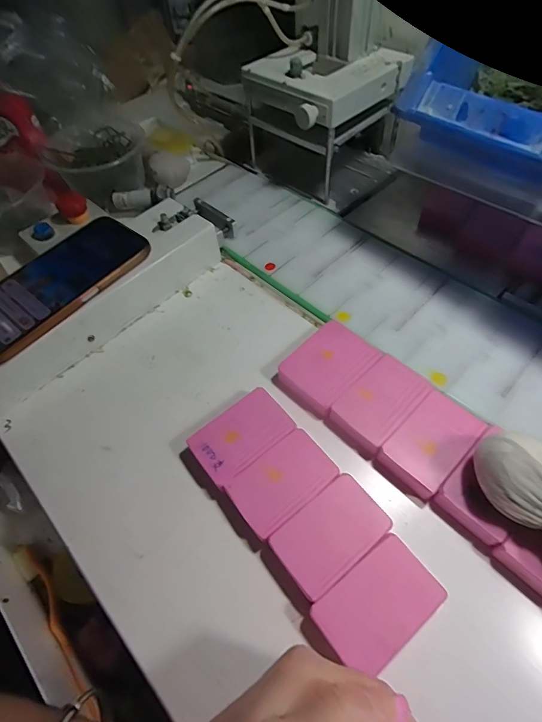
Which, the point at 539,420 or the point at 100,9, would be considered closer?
the point at 539,420

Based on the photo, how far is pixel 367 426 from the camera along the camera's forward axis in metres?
0.278

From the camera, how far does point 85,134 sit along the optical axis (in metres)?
0.475

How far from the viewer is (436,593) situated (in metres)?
0.218

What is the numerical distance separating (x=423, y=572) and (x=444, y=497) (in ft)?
0.157

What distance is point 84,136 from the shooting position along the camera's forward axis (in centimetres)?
47.5

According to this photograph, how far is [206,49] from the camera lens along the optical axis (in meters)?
0.642

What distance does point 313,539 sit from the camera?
0.784ft

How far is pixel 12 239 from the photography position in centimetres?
42.9

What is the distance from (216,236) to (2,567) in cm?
34.7

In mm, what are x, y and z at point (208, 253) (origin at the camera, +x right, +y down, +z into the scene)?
(-62, -108, 388)

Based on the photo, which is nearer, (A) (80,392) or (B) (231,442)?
(B) (231,442)

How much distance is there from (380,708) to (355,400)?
174mm

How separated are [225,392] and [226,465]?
7.2 cm

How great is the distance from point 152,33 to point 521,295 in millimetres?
660

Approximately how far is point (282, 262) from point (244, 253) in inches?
1.65

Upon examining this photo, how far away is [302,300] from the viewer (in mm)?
366

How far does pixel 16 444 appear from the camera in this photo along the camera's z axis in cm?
31.6

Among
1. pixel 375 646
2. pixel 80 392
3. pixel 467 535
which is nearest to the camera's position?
pixel 375 646

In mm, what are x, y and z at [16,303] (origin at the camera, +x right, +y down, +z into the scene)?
(-212, -48, 324)

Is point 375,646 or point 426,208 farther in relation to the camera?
point 426,208

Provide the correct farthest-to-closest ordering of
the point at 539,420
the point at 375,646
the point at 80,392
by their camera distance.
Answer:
the point at 80,392 → the point at 539,420 → the point at 375,646

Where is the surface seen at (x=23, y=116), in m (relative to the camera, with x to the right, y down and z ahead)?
(-0.267, -0.263, 0.419)
